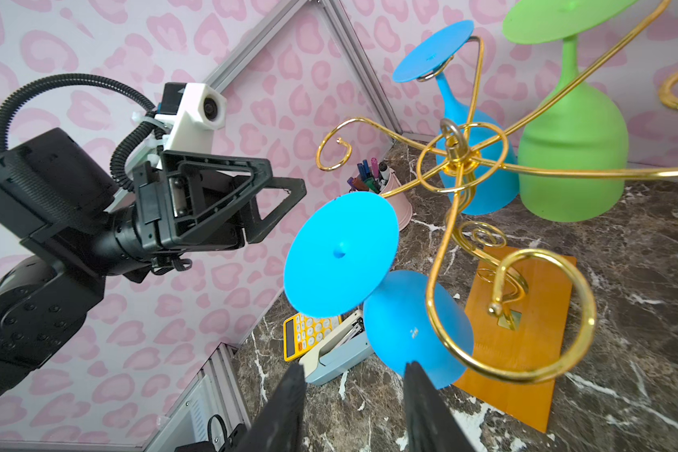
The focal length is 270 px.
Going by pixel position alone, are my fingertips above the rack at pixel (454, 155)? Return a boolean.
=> false
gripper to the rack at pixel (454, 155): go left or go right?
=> right
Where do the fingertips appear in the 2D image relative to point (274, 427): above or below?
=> above
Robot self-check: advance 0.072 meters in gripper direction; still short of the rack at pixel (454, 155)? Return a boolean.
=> true
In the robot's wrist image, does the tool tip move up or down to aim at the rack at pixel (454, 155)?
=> up
